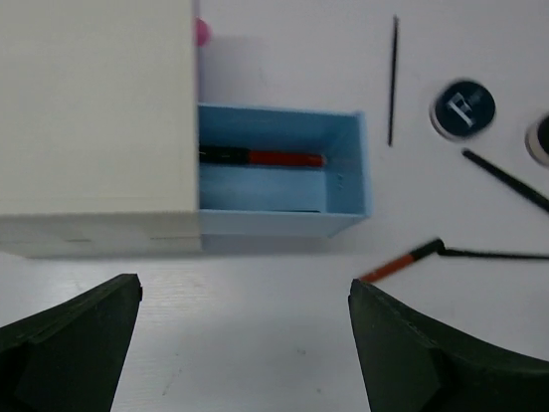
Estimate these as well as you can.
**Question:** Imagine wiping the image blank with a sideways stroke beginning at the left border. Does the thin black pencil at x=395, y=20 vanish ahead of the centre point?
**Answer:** no

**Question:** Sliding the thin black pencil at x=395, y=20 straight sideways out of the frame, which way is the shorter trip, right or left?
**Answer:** right

